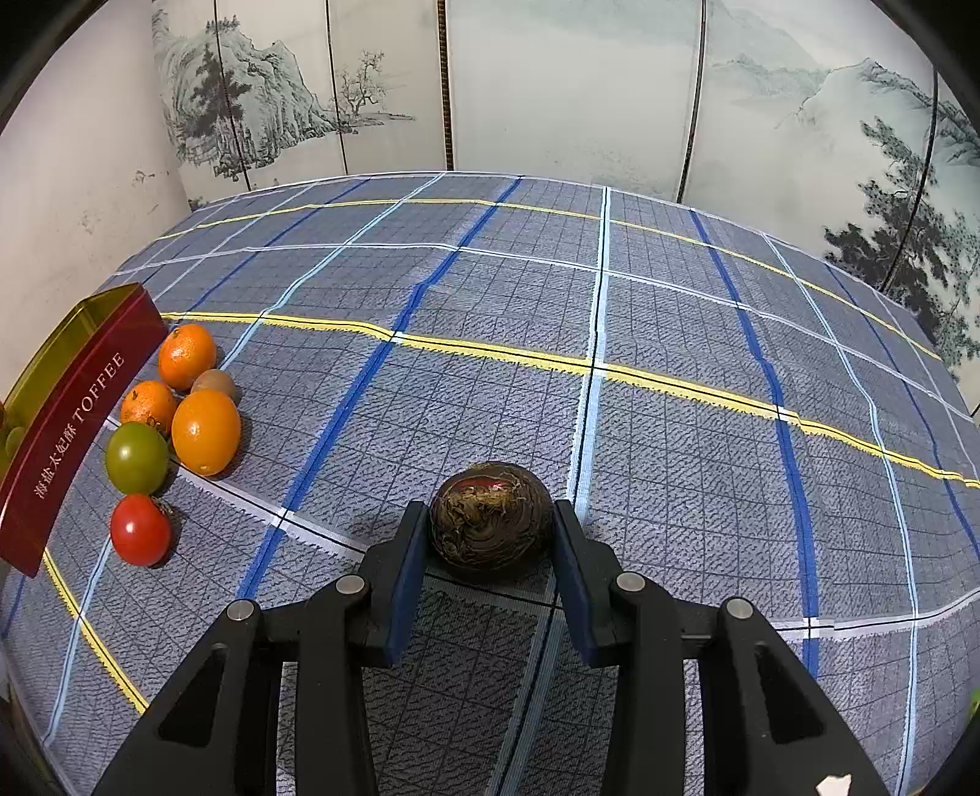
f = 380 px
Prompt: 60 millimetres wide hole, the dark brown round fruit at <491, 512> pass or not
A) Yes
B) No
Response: A

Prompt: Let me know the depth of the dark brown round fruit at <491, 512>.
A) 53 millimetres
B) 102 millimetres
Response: B

